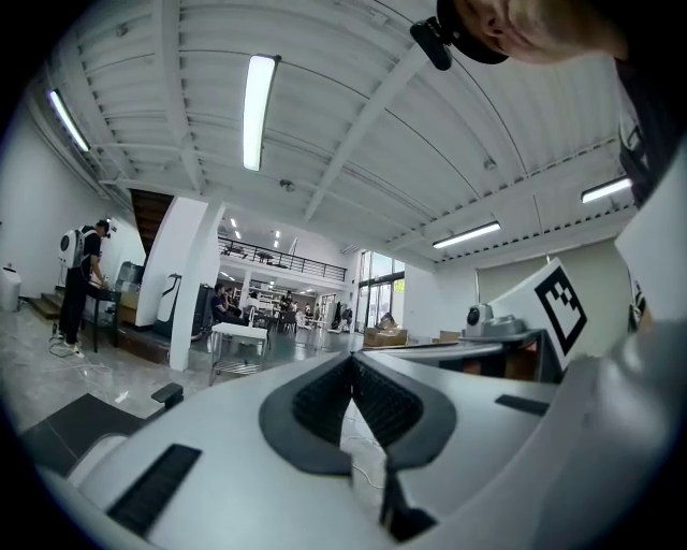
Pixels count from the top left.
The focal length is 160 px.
If I'm looking through this camera, how far away is the surface at (320, 217)? Round it.
=> 2.9m
dist the surface at (310, 264) to the surface at (419, 292)? Round it.
=> 3.5m
the depth at the surface at (223, 318)? Round it.
=> 2.5m
Compute the depth of the surface at (419, 292) in camera coordinates. Round it.
=> 4.6m
please estimate depth for the surface at (380, 154)
Round it.
=> 1.5m
